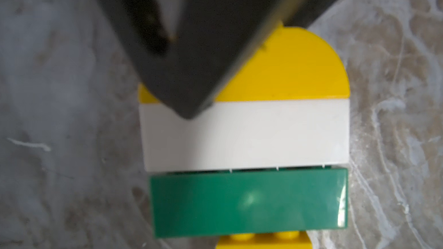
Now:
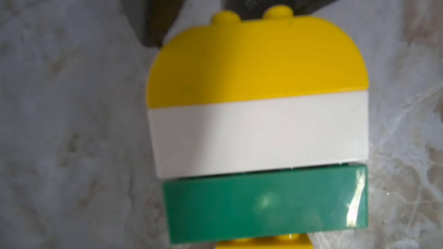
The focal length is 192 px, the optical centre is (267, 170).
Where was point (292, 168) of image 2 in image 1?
moved
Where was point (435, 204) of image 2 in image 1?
[422, 54]
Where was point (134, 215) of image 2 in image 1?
[95, 64]
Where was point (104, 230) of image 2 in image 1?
[61, 82]
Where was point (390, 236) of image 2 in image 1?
[377, 91]
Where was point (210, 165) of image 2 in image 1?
moved
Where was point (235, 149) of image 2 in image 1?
moved
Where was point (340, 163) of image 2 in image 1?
moved
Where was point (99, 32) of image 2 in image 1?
out of view
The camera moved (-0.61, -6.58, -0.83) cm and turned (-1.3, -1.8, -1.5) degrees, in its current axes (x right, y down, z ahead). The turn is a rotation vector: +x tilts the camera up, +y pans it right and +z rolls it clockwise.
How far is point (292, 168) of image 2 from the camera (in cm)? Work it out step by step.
Match in image 1: it moved, so can't triangulate
Depth by eye ~ 5.9 cm
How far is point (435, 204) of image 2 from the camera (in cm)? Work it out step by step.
Match in image 1: (422, 54)
Lens distortion: small, but non-square pixels can throw off triangulation
Depth by eye ~ 9.4 cm
